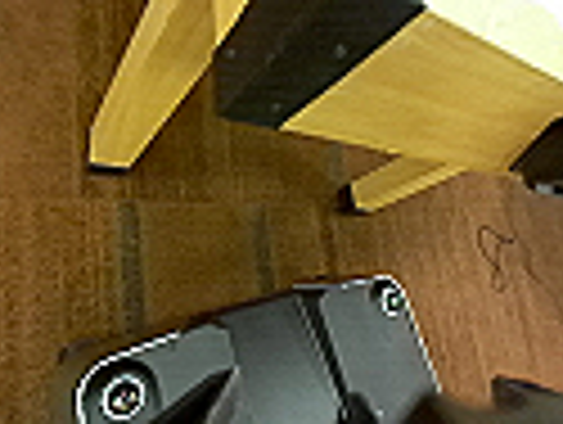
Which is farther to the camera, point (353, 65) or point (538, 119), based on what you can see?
point (538, 119)

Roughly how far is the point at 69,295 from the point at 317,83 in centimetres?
73.0

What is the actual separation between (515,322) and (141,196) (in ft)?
4.721

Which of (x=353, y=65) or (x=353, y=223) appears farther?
(x=353, y=223)

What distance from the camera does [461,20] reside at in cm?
21.4

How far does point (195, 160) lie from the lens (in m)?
1.004

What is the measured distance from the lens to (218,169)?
1029 mm

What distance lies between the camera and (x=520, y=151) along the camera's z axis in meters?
0.389

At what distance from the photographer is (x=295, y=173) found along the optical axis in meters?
1.155

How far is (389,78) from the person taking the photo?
26.1 cm

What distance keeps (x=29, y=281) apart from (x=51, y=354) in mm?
139

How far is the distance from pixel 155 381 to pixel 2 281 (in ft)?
1.251

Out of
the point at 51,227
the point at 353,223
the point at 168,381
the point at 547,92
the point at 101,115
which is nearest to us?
the point at 547,92

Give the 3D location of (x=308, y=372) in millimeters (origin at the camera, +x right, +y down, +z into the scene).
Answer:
(49, 288, 730)

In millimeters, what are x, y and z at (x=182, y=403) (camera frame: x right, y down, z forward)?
(-26, 50, 108)

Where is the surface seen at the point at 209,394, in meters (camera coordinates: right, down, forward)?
(-0.020, 0.052, 0.116)

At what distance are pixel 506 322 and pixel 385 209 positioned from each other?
0.695 metres

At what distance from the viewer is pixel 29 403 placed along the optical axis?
2.396 feet

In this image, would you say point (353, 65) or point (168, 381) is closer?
point (353, 65)

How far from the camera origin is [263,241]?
3.440 ft

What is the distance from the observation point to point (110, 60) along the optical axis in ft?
3.111

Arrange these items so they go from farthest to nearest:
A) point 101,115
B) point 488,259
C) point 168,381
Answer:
point 488,259
point 101,115
point 168,381

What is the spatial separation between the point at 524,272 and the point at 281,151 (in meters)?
1.209
